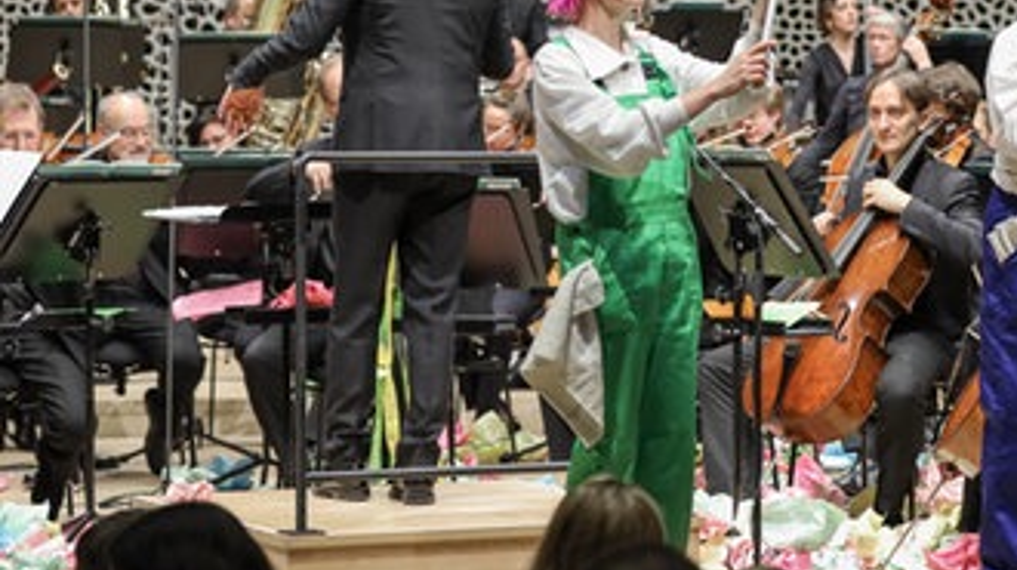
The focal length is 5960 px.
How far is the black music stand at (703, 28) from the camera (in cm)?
2396.2
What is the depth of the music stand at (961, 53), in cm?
2330.4
